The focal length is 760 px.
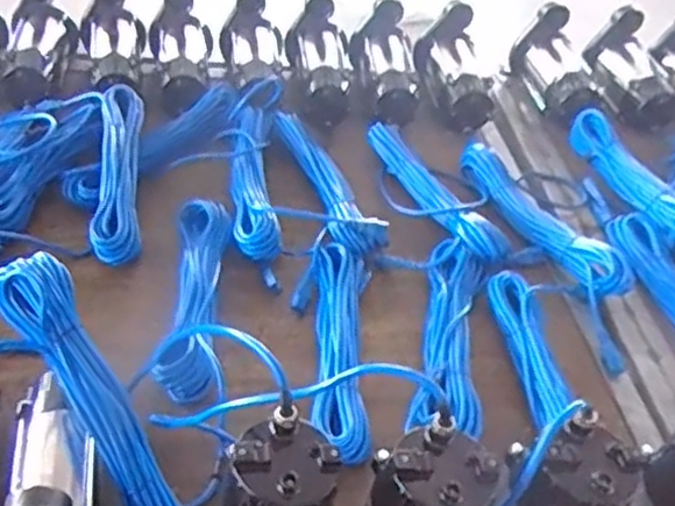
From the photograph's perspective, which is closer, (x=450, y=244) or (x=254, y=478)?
(x=254, y=478)

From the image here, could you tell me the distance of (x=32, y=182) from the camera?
41.81 inches

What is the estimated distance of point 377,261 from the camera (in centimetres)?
110.8

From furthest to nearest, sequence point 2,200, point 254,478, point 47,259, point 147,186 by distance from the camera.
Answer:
1. point 147,186
2. point 2,200
3. point 47,259
4. point 254,478

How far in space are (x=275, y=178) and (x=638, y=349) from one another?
23.00 inches

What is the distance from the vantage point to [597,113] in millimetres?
1393

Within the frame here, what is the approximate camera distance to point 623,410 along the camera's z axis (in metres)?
1.00

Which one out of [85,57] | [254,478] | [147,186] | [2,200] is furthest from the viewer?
[85,57]

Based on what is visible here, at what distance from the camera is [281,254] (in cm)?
105.7

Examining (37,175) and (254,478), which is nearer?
(254,478)

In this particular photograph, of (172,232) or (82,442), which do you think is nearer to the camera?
(82,442)

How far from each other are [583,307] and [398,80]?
0.53 m

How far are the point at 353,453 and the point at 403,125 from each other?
70.5 centimetres

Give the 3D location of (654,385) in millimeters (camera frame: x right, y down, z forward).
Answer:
(428, 183, 1077)

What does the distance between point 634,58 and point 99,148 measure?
3.537 feet

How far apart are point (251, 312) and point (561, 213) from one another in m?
0.59

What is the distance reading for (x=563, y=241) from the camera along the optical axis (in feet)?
3.95

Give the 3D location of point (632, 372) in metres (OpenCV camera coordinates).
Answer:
(0.384, 0.160, 1.037)

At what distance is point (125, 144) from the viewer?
3.707 feet

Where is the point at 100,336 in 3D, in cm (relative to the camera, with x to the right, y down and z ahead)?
(-30.8, 10.9, 95.8)

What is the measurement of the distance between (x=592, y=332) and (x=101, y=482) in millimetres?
667

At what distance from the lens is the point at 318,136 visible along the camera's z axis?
1337mm

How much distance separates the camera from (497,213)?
1.23 metres
